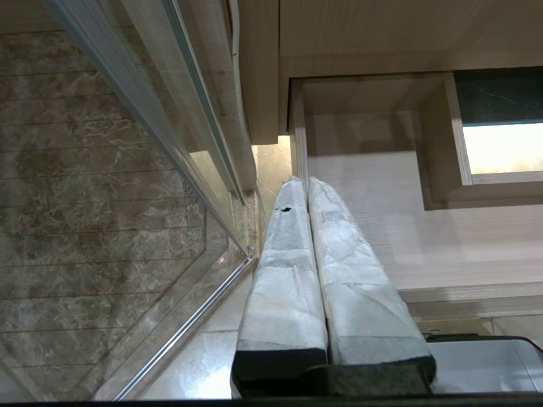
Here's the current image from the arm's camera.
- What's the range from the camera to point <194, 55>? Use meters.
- 0.359 m
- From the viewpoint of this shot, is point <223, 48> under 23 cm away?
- No
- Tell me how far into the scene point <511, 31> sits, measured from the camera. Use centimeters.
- 46.3 cm
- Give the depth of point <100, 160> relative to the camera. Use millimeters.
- 967 mm
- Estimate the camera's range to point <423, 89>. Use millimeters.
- 633 mm
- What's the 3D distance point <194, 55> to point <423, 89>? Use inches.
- 17.3 in
